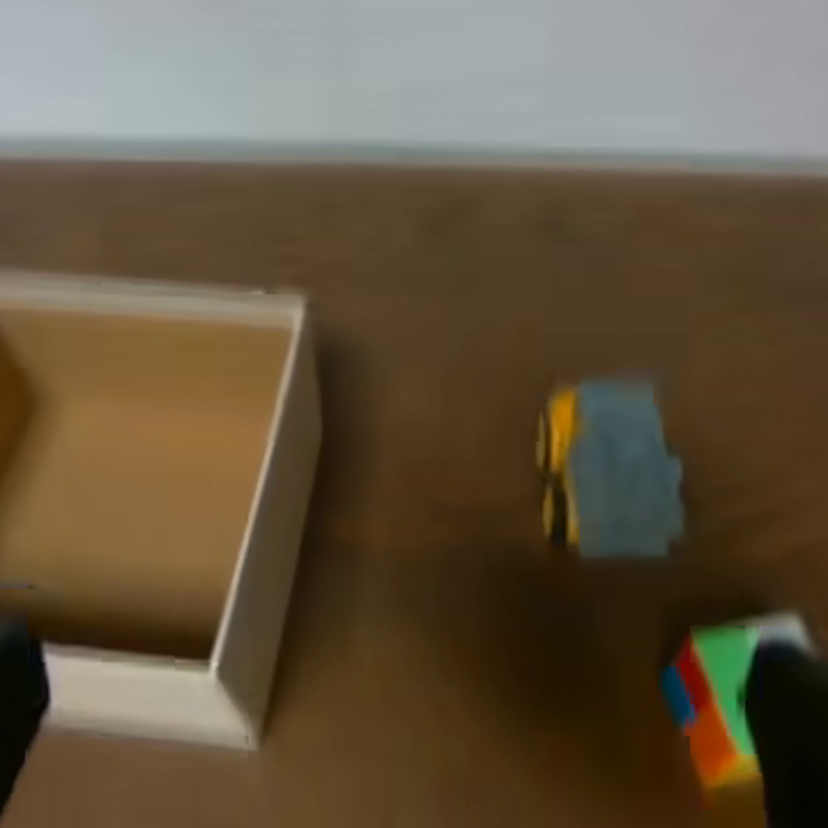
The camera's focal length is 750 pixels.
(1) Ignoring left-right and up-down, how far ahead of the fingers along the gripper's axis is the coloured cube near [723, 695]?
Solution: About 15.8 cm, forward only.
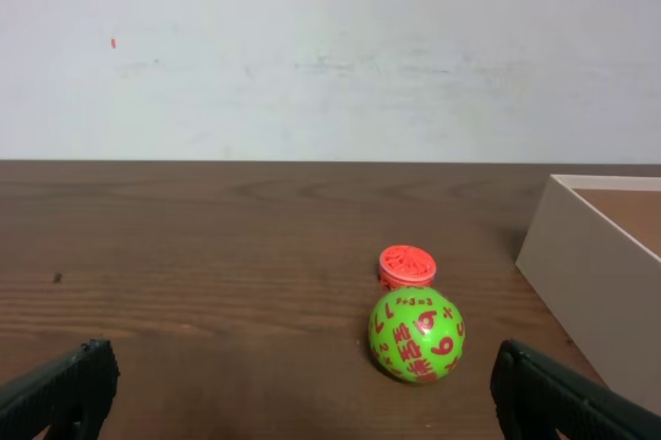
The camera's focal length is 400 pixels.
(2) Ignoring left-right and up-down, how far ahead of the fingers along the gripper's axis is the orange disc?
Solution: About 24.1 cm, forward only.
